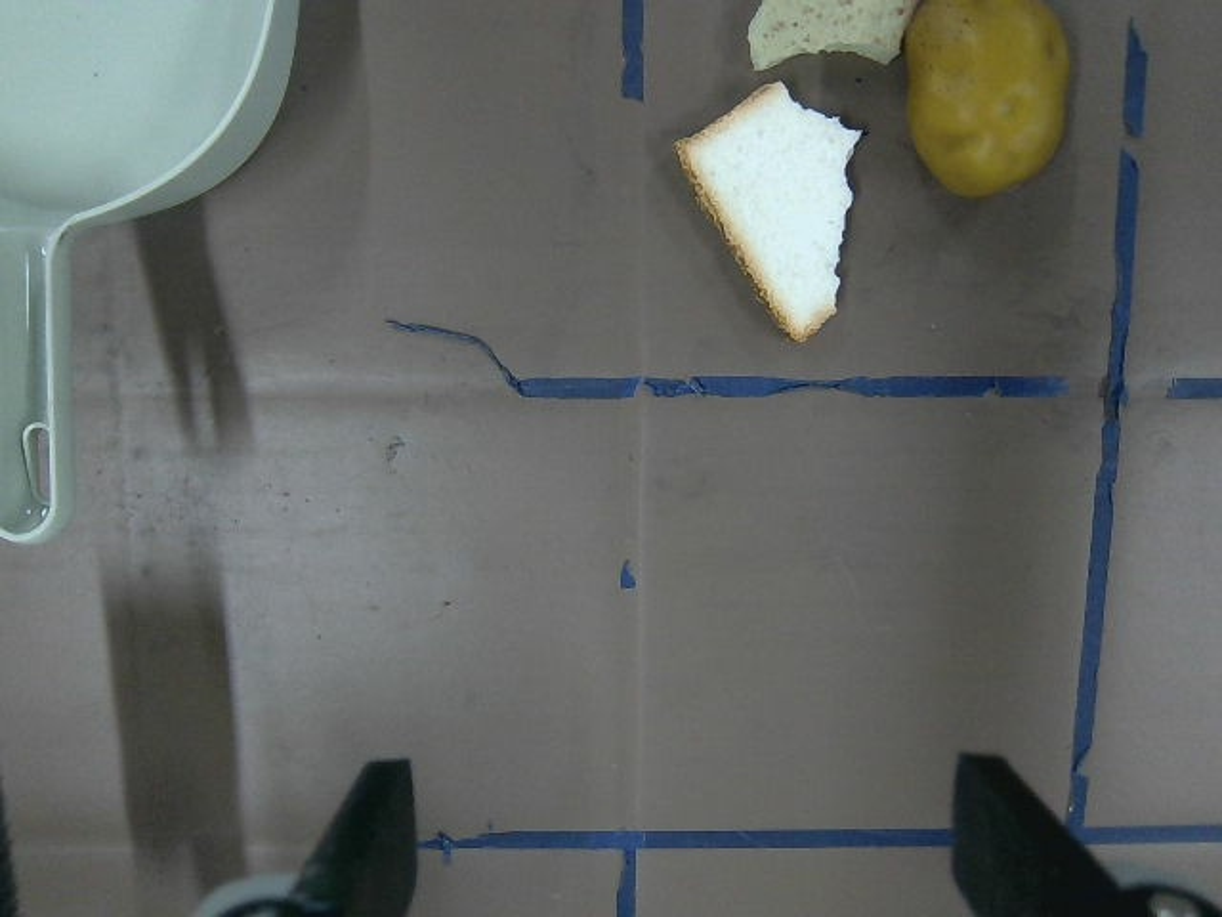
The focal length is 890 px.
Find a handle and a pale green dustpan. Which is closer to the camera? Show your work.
Handle: pixel (35, 348), depth: about 36.3 cm
Pale green dustpan: pixel (134, 100), depth: about 41.1 cm
Comparison: 36.3 < 41.1
Closer to the camera: handle
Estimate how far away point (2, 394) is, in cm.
35.3
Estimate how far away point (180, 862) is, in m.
0.470
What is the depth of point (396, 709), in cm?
46.0
